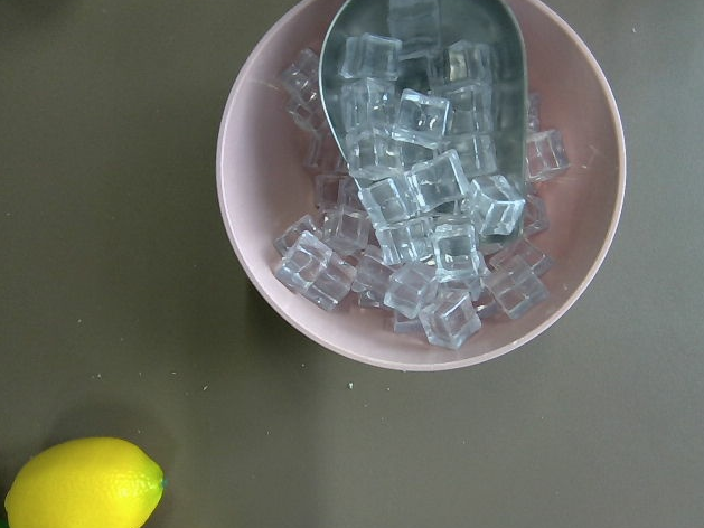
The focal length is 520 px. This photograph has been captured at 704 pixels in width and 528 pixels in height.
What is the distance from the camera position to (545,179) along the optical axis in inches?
12.10

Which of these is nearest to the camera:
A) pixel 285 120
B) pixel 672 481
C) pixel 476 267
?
pixel 476 267

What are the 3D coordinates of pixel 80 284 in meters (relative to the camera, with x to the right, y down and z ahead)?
(-0.187, 0.014, 0.357)

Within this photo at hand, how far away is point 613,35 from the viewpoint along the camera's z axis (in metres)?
0.350

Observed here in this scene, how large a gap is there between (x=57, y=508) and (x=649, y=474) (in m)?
0.372

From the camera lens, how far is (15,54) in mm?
359

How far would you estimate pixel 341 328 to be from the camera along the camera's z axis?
0.931 ft

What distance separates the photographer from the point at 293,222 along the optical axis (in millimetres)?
325

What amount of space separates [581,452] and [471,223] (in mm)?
193

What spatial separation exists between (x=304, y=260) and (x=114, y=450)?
0.173 metres

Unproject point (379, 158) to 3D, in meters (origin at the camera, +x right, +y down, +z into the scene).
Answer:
(0.014, -0.054, 0.264)

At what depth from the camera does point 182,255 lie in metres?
0.356

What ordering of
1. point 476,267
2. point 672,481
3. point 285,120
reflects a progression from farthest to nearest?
point 672,481 → point 285,120 → point 476,267

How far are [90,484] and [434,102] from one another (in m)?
0.288

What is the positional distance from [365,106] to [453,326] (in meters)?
0.123

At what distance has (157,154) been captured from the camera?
357 mm

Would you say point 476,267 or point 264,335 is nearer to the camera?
point 476,267

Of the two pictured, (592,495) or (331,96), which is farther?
(592,495)

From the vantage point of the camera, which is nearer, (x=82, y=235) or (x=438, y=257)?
(x=438, y=257)

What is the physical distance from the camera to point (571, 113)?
0.280 metres

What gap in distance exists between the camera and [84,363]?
1.171 ft

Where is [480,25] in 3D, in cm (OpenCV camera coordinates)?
(6.3, -11.7, 25.3)

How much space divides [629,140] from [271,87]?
0.242m
